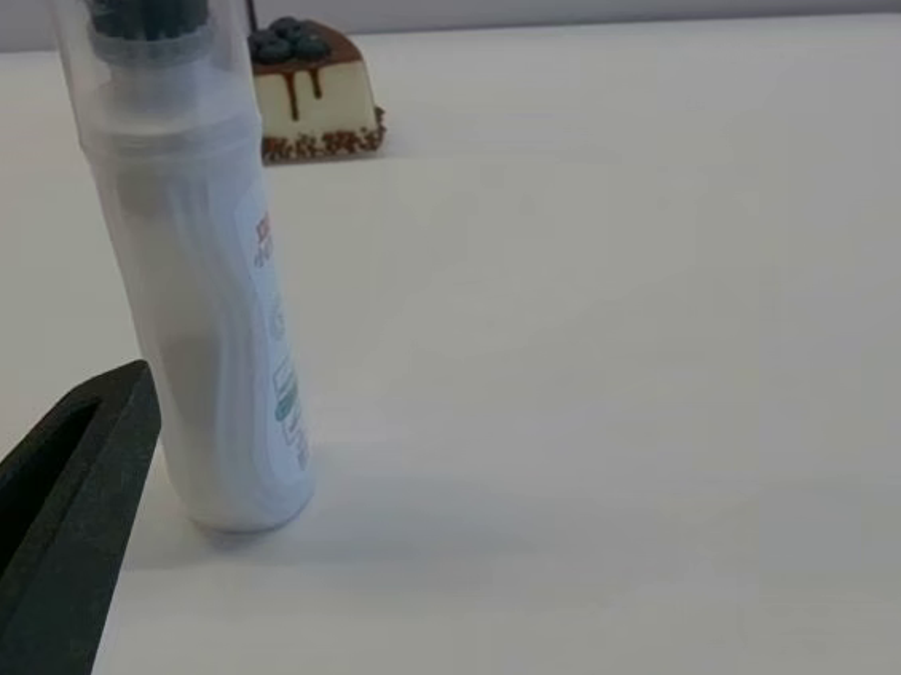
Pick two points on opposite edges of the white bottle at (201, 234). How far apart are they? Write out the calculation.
Physical size: about 3.8 cm
Edges: (115, 256), (268, 218)
Size in the image = sqrt((268 - 115)^2 + (256 - 218)^2) = 158 px
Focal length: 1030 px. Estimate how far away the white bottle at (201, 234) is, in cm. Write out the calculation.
Distance from the camera = focal length * physical size / size in the image = 1030 * 3.8 / 158 = 24.8 cm
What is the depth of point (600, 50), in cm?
58.7
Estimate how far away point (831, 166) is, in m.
0.463
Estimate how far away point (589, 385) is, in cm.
35.3
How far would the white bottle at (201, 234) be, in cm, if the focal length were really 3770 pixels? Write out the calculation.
Distance from the camera = focal length * physical size / size in the image = 3770 * 3.8 / 158 = 90.7 cm
